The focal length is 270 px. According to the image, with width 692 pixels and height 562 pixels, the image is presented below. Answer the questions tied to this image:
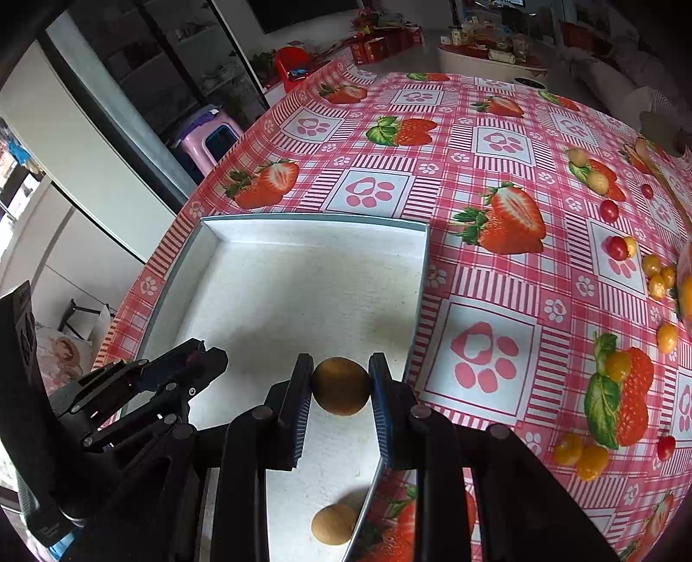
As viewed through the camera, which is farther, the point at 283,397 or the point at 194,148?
the point at 194,148

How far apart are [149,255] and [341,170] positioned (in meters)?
1.195

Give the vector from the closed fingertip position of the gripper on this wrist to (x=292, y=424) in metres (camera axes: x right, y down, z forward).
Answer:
(-0.016, 0.004, -0.054)

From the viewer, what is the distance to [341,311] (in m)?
0.183

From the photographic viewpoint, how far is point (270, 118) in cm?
28.6

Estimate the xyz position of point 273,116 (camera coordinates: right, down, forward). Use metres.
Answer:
(-0.087, -0.239, 0.289)

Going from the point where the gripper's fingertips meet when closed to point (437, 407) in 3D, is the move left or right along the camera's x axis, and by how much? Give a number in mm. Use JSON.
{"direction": "right", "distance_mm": 57}

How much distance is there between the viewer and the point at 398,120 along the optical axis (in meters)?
0.291

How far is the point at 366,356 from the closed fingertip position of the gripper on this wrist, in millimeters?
39

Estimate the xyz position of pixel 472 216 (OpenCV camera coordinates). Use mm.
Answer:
(111, -65, 194)

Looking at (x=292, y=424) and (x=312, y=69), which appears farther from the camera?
(x=312, y=69)

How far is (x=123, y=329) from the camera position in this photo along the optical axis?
195 millimetres

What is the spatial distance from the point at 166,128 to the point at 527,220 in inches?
66.51

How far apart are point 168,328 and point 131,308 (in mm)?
50

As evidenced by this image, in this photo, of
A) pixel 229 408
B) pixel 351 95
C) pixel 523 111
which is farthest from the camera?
pixel 351 95

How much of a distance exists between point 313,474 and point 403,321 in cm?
11.4

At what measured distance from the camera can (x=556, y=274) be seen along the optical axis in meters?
0.151

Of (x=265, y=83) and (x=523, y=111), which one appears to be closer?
(x=523, y=111)

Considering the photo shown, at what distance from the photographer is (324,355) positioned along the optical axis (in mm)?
172

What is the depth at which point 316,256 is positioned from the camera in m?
0.209

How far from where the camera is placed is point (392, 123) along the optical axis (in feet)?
0.953

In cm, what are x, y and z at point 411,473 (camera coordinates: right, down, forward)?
(4.3, 10.5, 12.7)

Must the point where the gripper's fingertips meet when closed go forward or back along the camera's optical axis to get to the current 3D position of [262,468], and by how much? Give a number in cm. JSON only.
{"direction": "back", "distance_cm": 7.0}

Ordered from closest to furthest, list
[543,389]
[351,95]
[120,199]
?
1. [543,389]
2. [351,95]
3. [120,199]

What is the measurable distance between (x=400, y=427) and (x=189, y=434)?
0.066 m

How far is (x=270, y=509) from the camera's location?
0.427ft

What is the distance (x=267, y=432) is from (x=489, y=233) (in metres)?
0.200
